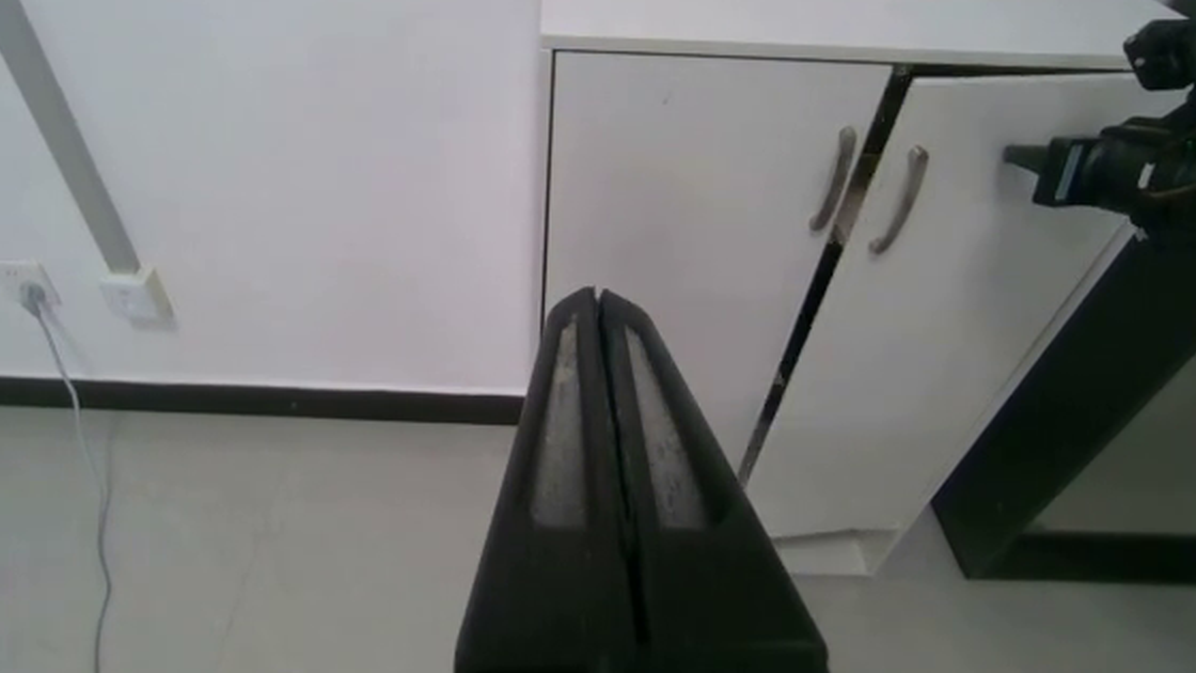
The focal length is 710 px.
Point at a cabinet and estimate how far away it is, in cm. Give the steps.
Pixel: (714, 208)
Edge pixels: (547, 261), (1105, 261)
Apparent size = 1105 - 547 = 558 px
Physical size ≈ 46.7 cm
Depth = focal length · physical size / apparent size = 710 · 46.7 / 558 = 59.4 cm
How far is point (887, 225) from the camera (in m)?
0.563
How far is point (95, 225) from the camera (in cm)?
86.9
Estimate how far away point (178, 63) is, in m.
0.741
